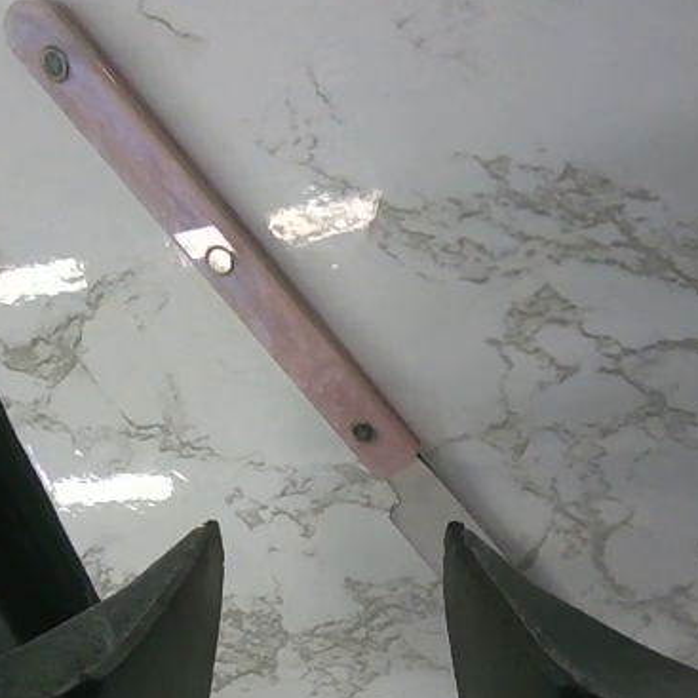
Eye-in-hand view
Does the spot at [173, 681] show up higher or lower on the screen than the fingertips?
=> lower
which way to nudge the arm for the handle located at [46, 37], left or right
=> left
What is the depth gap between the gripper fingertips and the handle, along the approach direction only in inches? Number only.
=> 2.8
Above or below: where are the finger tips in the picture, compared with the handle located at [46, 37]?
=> below
